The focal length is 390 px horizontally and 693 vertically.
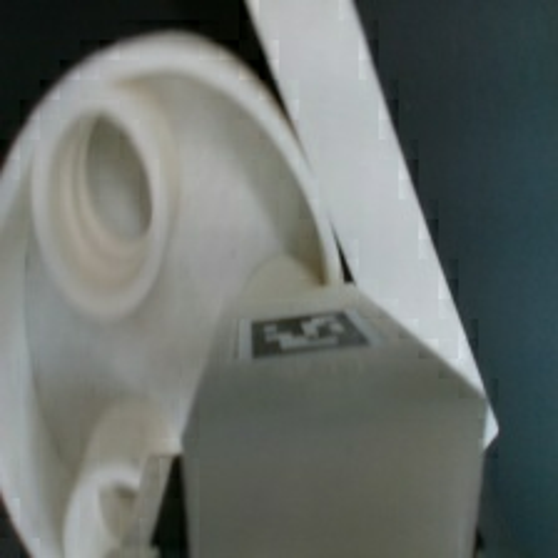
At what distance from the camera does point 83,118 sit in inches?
4.12

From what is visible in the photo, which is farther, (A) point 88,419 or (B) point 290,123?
(A) point 88,419

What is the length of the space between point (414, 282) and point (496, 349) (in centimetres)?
6.3

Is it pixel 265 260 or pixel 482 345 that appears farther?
pixel 482 345

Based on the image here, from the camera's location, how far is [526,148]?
0.457 feet

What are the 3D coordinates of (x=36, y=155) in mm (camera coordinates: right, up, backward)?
(-63, 17, -101)

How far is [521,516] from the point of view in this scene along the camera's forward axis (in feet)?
0.554

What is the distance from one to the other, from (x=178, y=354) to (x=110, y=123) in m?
0.046

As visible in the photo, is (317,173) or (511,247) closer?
(317,173)

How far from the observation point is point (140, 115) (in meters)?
0.104

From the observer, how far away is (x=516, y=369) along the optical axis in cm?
15.5

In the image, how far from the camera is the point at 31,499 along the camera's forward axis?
0.389 ft

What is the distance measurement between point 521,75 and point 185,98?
0.112m

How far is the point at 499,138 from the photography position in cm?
13.8

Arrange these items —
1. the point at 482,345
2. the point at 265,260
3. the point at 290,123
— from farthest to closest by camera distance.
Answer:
the point at 482,345 > the point at 265,260 > the point at 290,123

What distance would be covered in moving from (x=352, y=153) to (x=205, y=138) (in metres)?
0.044

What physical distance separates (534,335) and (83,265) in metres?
0.161

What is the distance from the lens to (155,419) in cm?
13.2

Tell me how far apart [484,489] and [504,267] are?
55 mm

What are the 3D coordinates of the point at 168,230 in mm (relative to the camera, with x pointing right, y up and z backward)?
(-33, 7, -113)

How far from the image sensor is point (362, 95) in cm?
10.1

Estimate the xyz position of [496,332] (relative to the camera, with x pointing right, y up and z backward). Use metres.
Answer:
(0.082, -0.013, -0.152)

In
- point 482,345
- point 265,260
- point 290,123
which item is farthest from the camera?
point 482,345
